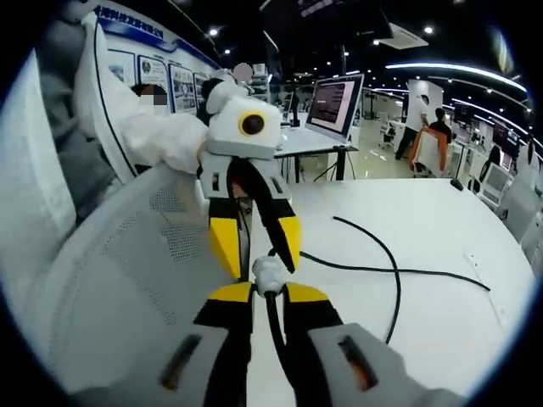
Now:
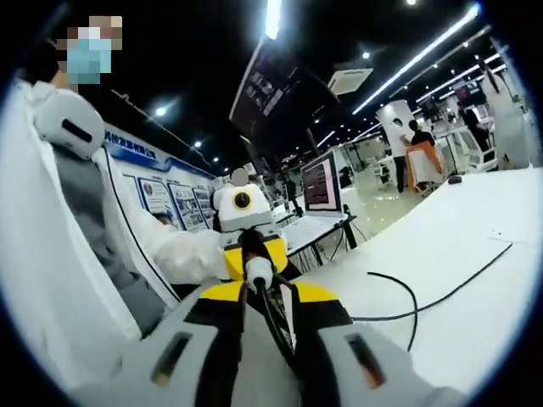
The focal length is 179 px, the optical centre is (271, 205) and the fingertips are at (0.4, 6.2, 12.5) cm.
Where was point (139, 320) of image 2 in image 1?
[74, 190]
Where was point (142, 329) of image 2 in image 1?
[76, 202]
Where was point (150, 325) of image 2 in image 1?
[85, 194]
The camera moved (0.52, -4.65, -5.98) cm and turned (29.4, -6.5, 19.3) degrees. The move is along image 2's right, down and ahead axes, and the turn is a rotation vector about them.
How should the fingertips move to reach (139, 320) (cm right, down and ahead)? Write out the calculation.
In image 1: (74, 190)
Lens distortion: too large to triangulate
Depth by eye ~ 15.3 cm
Right of the camera ~ -17.7 cm
Down from the camera ~ 15.5 cm
From the fingertips = (right, down, depth) - fingertips = (-17.7, 15.5, 15.3) - (0.4, 6.2, 12.5) = (-18.1, 9.3, 2.8) cm
Between the fingers? no
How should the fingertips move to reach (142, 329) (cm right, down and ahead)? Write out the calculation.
In image 1: (76, 202)
Lens distortion: too large to triangulate
Depth by eye ~ 14.6 cm
Right of the camera ~ -17.0 cm
Down from the camera ~ 16.5 cm
From the fingertips = (right, down, depth) - fingertips = (-17.0, 16.5, 14.6) - (0.4, 6.2, 12.5) = (-17.4, 10.3, 2.1) cm
Between the fingers? no
